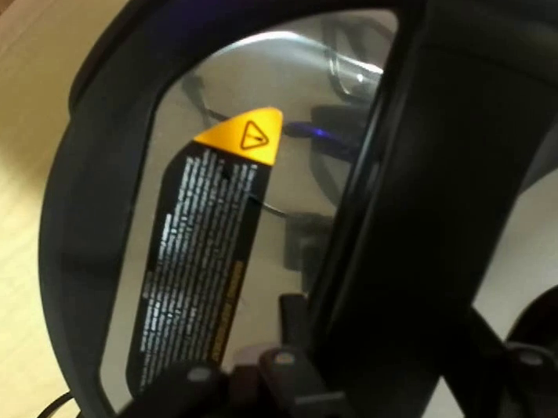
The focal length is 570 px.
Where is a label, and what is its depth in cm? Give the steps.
Pixel: (215, 178)
Endpoints: (151, 238), (247, 263)
Size in pixels = sqrt((247 - 151)**2 + (263 - 238)**2) = 99 px
Actual size ~ 3.5 cm
Depth = focal length * actual size / size in pixels = 570 * 3.5 / 99 = 20.2 cm
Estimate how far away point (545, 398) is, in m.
0.106
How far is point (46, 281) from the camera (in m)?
0.230
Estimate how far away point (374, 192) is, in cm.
14.5
